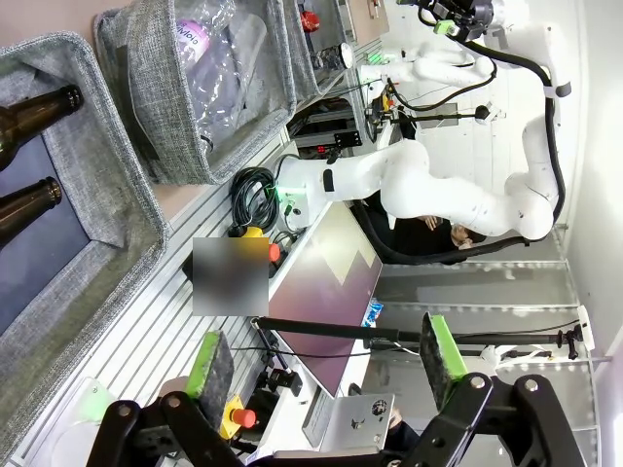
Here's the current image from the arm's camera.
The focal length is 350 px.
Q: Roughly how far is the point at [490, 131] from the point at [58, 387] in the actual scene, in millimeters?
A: 3557
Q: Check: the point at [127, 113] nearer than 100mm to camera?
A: No.
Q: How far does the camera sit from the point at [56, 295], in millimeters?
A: 262
